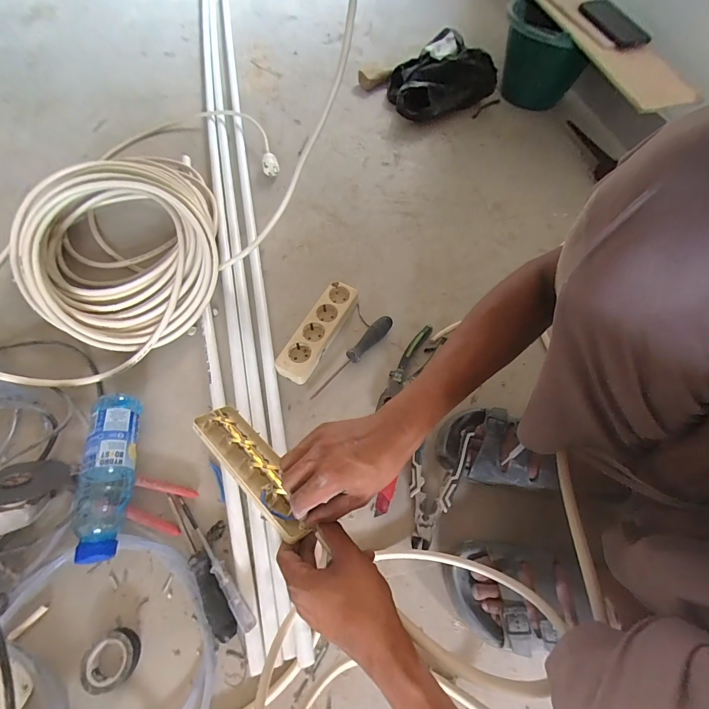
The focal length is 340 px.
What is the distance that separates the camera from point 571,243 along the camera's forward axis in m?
0.191

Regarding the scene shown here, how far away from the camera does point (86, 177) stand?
538 millimetres

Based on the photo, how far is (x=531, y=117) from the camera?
37.20 inches

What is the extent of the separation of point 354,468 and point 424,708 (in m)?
0.163

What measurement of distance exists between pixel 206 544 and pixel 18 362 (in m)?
0.439

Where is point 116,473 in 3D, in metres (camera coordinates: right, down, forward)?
(-0.314, 0.157, 0.450)

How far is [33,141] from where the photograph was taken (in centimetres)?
79.3

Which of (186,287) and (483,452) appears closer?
(483,452)

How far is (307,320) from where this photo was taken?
0.591 meters

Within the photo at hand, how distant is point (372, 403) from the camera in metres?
0.567

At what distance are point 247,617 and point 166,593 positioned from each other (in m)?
0.119

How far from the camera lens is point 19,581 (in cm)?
42.6

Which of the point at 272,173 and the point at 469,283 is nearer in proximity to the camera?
the point at 469,283

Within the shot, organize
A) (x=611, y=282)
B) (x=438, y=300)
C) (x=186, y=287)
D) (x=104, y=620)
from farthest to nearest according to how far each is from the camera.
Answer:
(x=438, y=300) > (x=186, y=287) > (x=104, y=620) > (x=611, y=282)

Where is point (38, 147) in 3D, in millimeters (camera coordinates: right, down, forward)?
(-741, -485, 799)

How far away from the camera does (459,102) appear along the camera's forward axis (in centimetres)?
89.0

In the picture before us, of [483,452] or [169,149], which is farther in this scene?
[169,149]

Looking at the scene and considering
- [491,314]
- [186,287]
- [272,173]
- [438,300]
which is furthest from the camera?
[272,173]

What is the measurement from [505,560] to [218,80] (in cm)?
120.2

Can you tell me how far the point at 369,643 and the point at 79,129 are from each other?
3.797ft

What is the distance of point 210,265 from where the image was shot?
57.3 cm

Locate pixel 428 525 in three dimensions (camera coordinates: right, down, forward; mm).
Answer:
(103, 237, 471)

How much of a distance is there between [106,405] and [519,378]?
64.4 cm
